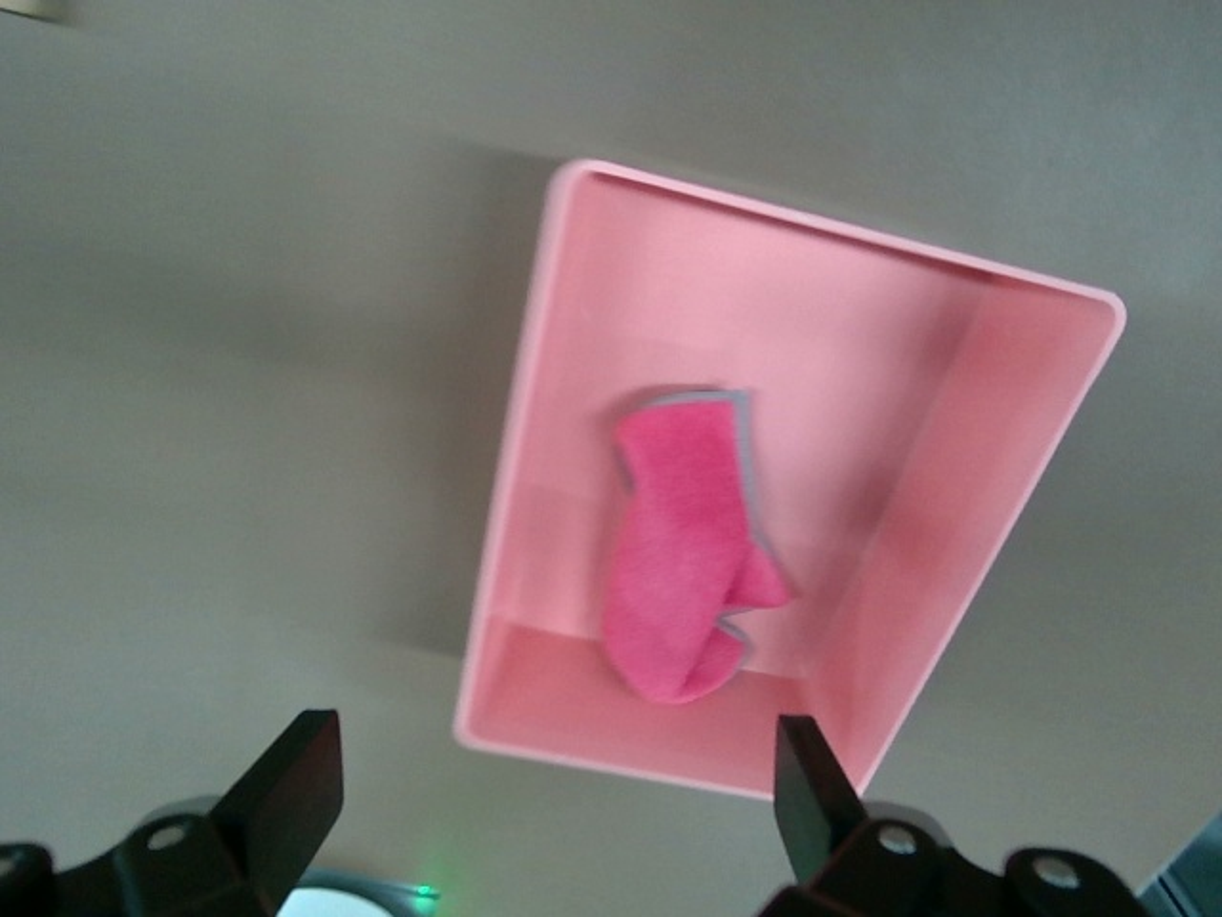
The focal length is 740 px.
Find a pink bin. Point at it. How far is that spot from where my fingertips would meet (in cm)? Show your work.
Where the fingertips would meet: at (567, 730), depth: about 16.4 cm
Pink bin: at (919, 373), depth: about 42.2 cm
Forward = object depth - fingertip depth = 42.2 - 16.4 = 25.8 cm
Right of the fingertips: about 18.4 cm
Down from the fingertips: about -11.0 cm
Total distance = sqrt(forward^2 + right^2 + down^2) = sqrt(25.8^2 + 18.4^2 + (-11.0)^2) = 33.5 cm
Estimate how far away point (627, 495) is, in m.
0.464
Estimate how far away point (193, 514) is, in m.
0.474
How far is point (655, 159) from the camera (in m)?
0.374
